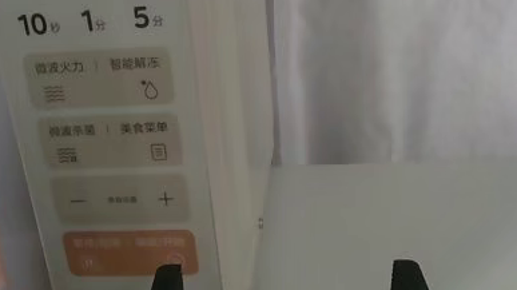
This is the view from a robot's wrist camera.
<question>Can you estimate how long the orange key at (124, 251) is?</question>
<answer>2.3 inches.</answer>
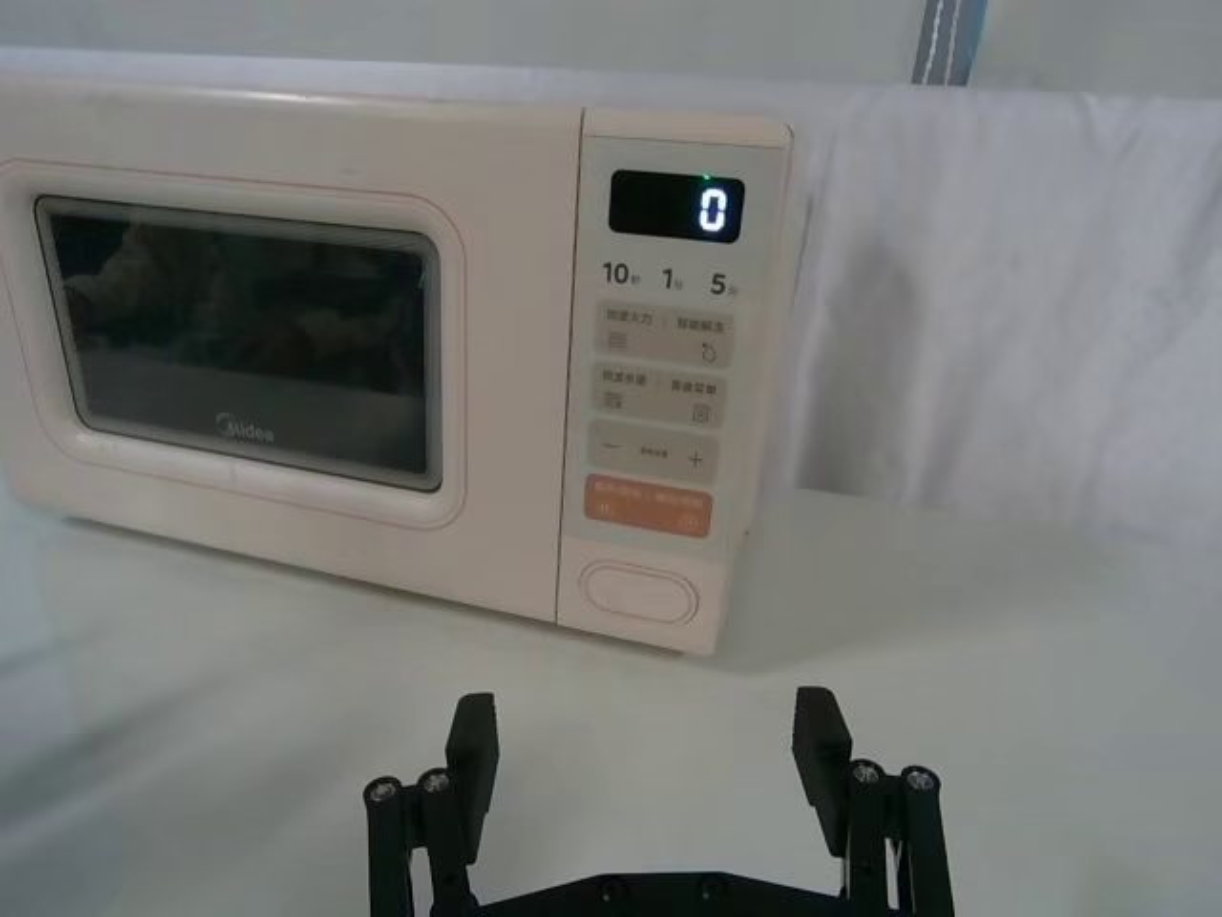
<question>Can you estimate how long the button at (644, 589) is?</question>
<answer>2.2 inches.</answer>
